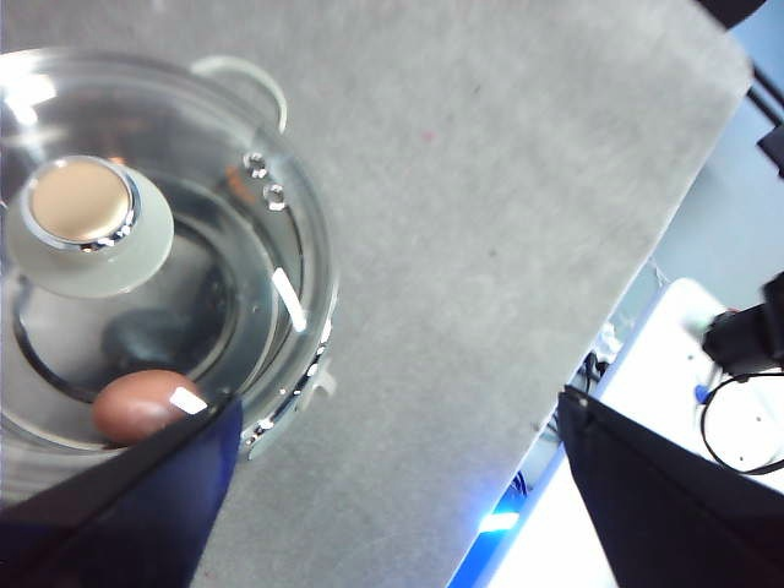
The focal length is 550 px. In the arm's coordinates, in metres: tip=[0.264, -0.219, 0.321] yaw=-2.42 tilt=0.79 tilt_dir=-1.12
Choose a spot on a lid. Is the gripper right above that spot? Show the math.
Lid: pixel (184, 246)
Where the gripper would land: (292, 487)
Gap right in the picture ≈ -0.094 m
Gap up in the picture ≈ 0.168 m
Picture right, in the arm's axes = (cos(yaw), sin(yaw)) = (cos(-2.42), sin(-2.42)) = (-0.751, -0.661)
Picture up, in the arm's axes = (-sin(yaw), cos(yaw)) = (0.661, -0.751)
Move = gap right · picture right + gap up · picture up = -0.094 · (-0.751, -0.661) + 0.168 · (0.661, -0.751) = (0.182, -0.064) m
New position = tip + move = (0.264, -0.219) + (0.182, -0.064) = (0.446, -0.283) m
Distance to move = √(0.182² + (-0.064)²) = 0.193 m
Lined up (within 0.02 m)? 0.193 ≥ 0.02, so no
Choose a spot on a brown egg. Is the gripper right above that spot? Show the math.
Brown egg: pixel (137, 403)
Where the gripper would land: (292, 487)
Gap right in the picture ≈ -0.098 m
Gap up in the picture ≈ 0.041 m
Picture right, in the arm's axes = (cos(yaw), sin(yaw)) = (cos(-2.42), sin(-2.42)) = (-0.751, -0.661)
Picture up, in the arm's axes = (-sin(yaw), cos(yaw)) = (0.661, -0.751)
Move = gap right · picture right + gap up · picture up = -0.098 · (-0.751, -0.661) + 0.041 · (0.661, -0.751) = (0.101, 0.034) m
New position = tip + move = (0.264, -0.219) + (0.101, 0.034) = (0.365, -0.185) m
Distance to move = √(0.101² + 0.034²) = 0.107 m
Lined up (within 0.02 m)? 0.107 ≥ 0.02, so no
